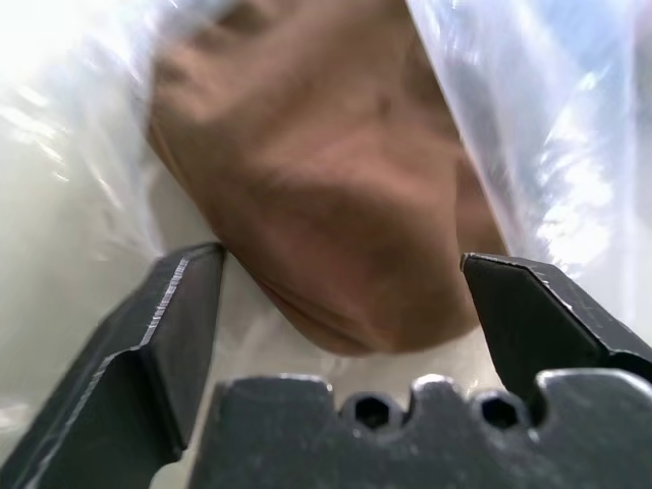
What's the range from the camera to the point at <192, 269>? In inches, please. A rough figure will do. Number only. 3
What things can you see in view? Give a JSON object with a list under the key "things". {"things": ["brown soft-looking item", "clear plastic sheeting", "black gripper jaws"]}
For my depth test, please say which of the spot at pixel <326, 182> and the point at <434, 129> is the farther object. point at <434, 129>
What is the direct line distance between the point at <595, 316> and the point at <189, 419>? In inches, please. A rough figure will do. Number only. 3
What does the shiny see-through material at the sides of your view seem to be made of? Clear plastic
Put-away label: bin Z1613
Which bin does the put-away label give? Bin Z1613
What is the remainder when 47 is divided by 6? The remainder is 5.
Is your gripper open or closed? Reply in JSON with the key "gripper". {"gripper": "open"}
